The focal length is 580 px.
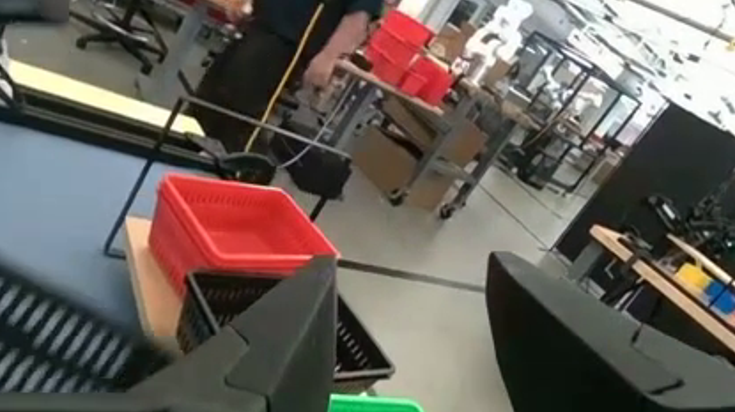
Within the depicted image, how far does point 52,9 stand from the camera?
179mm

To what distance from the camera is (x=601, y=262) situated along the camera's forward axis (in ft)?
9.30

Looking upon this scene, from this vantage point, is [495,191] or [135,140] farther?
[495,191]

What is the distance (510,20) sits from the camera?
343.0cm

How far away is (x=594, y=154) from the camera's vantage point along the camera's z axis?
16.251 ft

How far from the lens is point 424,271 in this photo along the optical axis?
10.214ft

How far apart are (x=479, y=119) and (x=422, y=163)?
495mm

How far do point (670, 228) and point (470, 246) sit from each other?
1.37 meters

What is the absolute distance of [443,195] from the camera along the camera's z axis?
3965 millimetres

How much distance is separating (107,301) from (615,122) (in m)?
5.03

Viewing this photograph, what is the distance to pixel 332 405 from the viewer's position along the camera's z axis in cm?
38.2

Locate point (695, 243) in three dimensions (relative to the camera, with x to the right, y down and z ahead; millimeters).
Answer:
(1566, 175, 2771)

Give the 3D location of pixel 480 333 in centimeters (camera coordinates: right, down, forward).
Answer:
(57.0, 63.9, 293.7)

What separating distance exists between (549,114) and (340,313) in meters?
4.88

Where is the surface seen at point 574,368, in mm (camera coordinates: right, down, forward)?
(26, 20, 74)

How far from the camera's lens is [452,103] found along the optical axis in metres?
3.65

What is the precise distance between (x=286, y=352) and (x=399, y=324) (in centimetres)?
251.8

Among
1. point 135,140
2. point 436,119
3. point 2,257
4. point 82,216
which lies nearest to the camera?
point 2,257

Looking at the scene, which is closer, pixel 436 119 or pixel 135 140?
pixel 135 140

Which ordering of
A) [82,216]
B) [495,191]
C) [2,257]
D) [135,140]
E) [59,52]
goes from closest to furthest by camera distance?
[2,257], [82,216], [135,140], [59,52], [495,191]

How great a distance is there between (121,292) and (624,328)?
1.651ft

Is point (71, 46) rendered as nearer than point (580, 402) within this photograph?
No

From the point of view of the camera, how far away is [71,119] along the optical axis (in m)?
0.67
